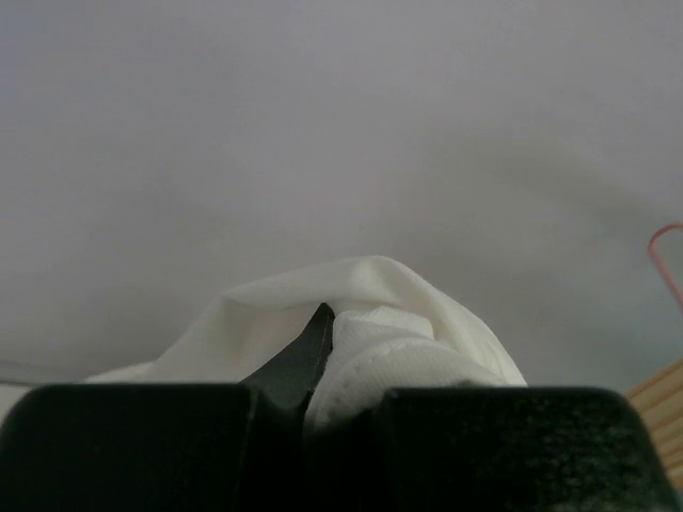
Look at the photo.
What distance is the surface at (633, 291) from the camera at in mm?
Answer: Around 464 mm.
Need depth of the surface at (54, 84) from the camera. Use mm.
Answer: Around 265 mm.
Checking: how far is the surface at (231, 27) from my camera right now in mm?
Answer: Around 250 mm.
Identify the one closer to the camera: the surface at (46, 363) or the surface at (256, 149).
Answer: The surface at (256, 149).
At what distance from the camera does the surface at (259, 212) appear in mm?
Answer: Around 350 mm.
